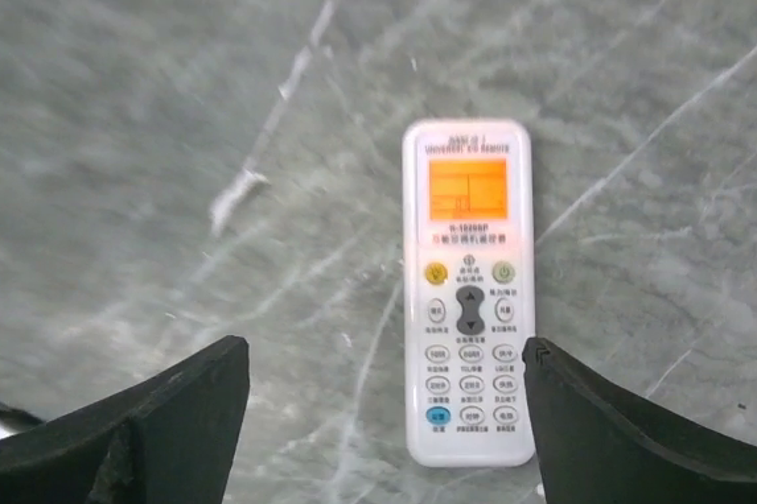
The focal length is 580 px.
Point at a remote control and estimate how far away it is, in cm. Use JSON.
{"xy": [467, 155], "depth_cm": 21.7}
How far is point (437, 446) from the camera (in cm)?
21.3
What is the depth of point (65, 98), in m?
0.244
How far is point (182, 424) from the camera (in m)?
0.107
